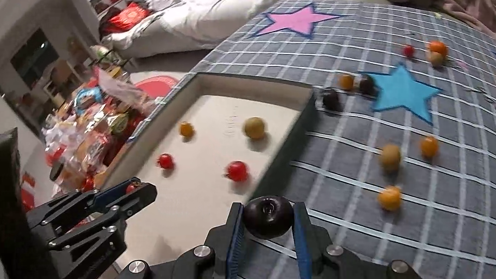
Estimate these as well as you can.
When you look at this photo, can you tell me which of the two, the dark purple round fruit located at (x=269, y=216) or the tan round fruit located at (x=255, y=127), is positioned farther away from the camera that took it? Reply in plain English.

It's the tan round fruit.

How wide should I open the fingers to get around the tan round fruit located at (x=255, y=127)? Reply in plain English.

Roughly 2.5 centimeters.

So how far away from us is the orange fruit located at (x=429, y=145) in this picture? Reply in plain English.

Around 18.1 centimeters.

